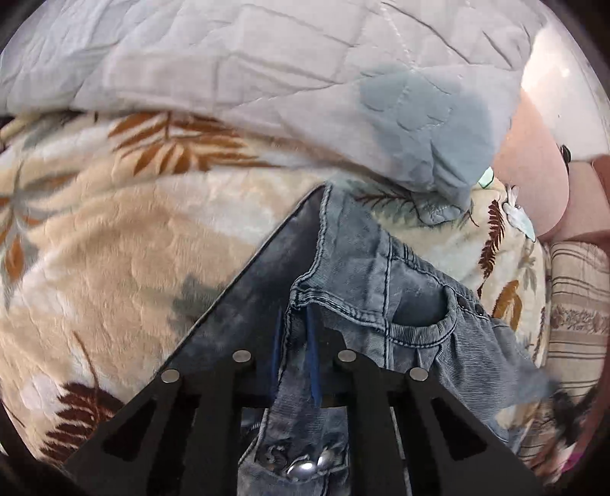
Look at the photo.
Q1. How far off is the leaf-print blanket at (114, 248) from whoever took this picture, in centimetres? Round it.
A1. About 12 centimetres

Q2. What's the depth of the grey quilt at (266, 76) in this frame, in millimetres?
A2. About 107 millimetres

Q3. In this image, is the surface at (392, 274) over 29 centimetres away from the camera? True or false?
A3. False

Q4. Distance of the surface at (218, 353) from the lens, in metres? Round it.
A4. About 0.11 metres

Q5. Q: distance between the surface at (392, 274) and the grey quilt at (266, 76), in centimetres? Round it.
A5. About 15 centimetres

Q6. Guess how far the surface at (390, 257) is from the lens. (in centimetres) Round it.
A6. About 16 centimetres

